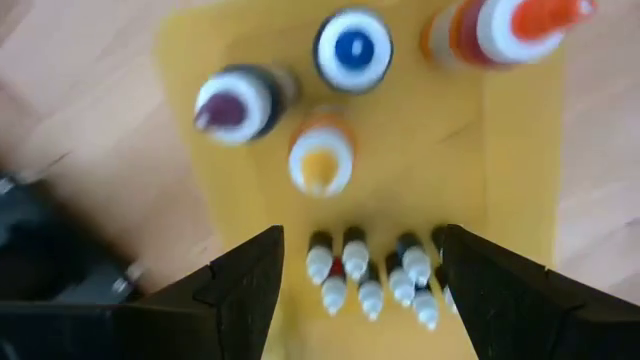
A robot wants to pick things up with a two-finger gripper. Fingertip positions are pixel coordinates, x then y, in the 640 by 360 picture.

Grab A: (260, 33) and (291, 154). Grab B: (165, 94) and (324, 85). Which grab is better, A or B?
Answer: B

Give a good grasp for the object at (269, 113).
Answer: [[226, 40], [258, 160]]

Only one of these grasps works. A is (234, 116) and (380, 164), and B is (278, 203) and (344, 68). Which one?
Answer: B

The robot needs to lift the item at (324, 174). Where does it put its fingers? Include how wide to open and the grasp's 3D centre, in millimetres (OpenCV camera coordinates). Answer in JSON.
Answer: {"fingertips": [[293, 120], [351, 178]], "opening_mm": 41, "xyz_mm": [0, -17, 161]}

